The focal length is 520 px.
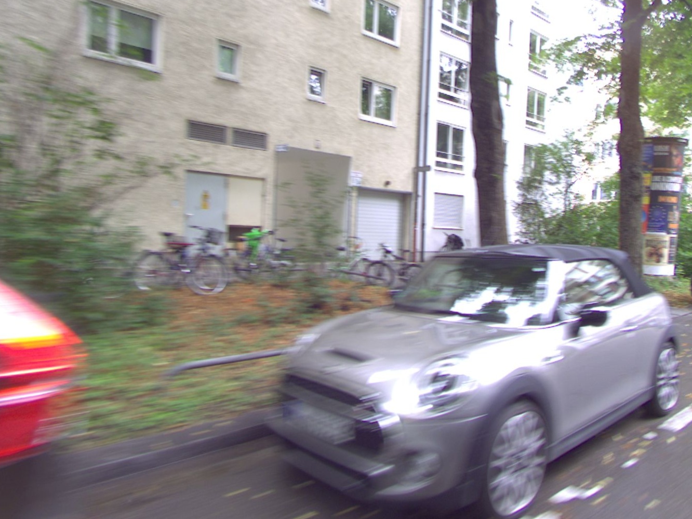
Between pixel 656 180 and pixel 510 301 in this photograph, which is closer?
pixel 510 301

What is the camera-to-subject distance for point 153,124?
511 inches

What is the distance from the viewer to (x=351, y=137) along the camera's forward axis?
675 inches

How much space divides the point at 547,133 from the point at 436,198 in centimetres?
885

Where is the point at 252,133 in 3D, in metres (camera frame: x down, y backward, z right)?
(-3.50, -14.82, -2.71)

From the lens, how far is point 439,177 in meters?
20.2

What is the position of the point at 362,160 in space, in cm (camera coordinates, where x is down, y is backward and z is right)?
(-328, -1757, 58)

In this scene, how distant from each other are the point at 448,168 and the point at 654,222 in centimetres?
820

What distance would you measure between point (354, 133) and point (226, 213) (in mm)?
5374

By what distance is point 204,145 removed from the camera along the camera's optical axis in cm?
1388

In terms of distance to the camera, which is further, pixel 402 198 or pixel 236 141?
pixel 402 198

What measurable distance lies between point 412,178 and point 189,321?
13.7 meters

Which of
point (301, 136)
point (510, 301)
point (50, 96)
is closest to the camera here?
point (510, 301)

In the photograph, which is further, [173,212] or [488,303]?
[173,212]

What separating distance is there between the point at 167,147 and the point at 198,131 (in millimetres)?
990

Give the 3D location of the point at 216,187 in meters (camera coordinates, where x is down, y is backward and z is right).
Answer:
(-1.91, -14.26, -3.56)

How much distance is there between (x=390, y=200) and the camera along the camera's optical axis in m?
19.2

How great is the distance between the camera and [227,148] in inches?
563

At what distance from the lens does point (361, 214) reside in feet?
60.0

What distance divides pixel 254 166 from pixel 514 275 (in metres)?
11.3

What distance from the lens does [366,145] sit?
17.6 metres

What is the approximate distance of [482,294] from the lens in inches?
199

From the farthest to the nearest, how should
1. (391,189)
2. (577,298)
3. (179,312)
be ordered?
(391,189) > (179,312) > (577,298)
